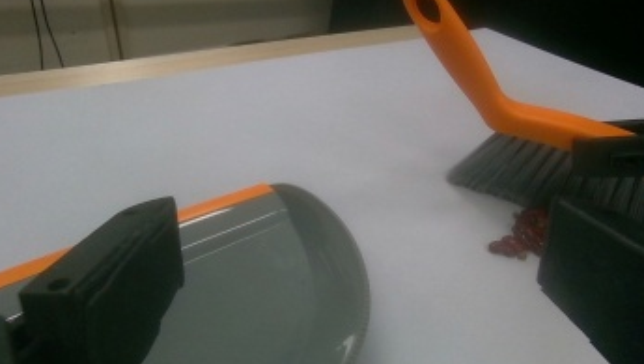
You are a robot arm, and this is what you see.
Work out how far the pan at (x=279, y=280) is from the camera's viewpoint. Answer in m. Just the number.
0.213
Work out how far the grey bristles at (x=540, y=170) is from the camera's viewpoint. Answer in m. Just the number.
0.330
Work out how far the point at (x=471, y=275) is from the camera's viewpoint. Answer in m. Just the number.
0.237
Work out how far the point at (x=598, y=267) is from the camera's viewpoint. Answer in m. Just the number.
0.075
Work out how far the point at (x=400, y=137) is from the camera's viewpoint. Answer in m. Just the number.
0.356
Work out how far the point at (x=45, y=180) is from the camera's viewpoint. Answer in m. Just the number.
0.255
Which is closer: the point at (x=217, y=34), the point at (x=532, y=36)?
point at (x=532, y=36)
